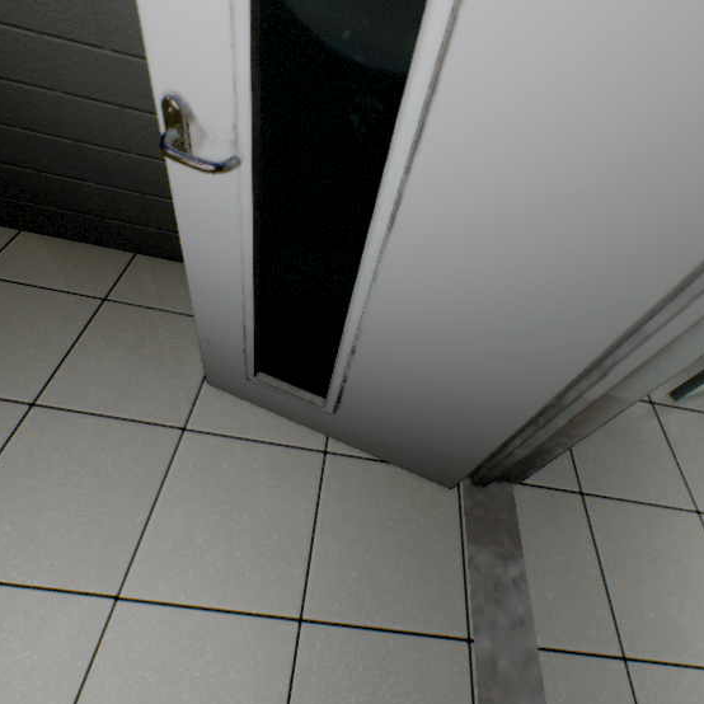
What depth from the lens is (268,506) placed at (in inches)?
53.1

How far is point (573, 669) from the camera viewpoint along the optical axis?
4.04 feet

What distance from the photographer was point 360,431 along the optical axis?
4.57 feet

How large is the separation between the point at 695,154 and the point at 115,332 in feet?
5.87

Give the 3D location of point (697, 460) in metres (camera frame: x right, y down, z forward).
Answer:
(1.51, 0.47, 1.76)

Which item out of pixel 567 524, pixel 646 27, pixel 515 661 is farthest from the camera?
pixel 567 524

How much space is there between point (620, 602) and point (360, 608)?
2.89 feet

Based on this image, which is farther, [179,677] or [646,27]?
[179,677]

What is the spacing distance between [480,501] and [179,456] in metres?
1.06

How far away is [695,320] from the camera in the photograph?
0.76 m

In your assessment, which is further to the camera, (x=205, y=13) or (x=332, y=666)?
(x=332, y=666)

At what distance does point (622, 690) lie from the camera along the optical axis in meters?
1.22

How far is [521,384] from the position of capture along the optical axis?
952 millimetres

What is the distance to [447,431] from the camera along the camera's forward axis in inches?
47.4

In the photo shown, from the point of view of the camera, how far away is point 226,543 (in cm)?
127

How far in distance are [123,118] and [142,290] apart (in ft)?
2.19

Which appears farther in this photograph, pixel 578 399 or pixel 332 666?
pixel 332 666

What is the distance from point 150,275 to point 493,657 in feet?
6.25

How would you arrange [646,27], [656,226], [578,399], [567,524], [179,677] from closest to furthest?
1. [646,27]
2. [656,226]
3. [578,399]
4. [179,677]
5. [567,524]

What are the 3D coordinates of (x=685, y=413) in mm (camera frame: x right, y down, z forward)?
(1592, 291, 1910)

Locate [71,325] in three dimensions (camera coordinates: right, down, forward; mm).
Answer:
(-1090, -105, 1612)

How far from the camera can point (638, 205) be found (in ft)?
1.93

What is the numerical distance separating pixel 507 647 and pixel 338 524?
0.60 meters
